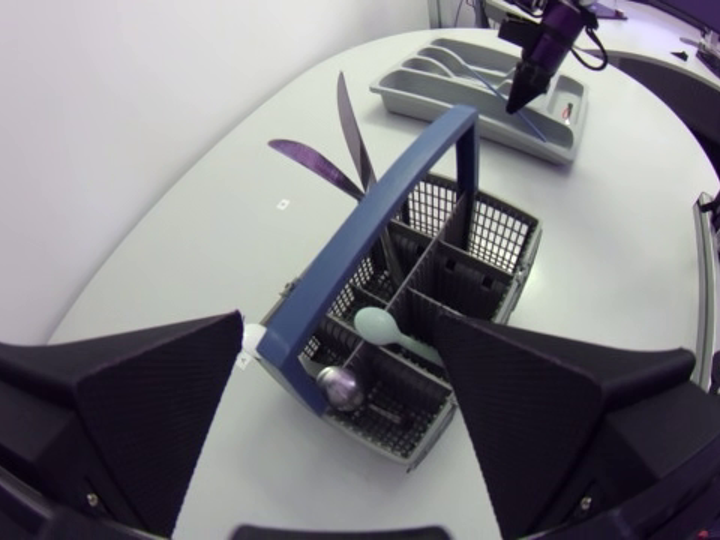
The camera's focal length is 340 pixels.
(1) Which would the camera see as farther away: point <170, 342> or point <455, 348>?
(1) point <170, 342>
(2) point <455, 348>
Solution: (2) point <455, 348>
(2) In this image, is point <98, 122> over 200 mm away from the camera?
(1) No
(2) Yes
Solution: (2) Yes
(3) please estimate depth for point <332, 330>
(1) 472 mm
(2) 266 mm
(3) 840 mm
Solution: (2) 266 mm
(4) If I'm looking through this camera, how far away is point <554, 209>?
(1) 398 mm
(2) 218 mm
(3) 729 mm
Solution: (1) 398 mm
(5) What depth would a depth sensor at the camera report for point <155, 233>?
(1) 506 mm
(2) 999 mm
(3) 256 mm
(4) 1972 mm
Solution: (1) 506 mm
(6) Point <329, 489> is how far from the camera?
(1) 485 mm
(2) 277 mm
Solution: (2) 277 mm
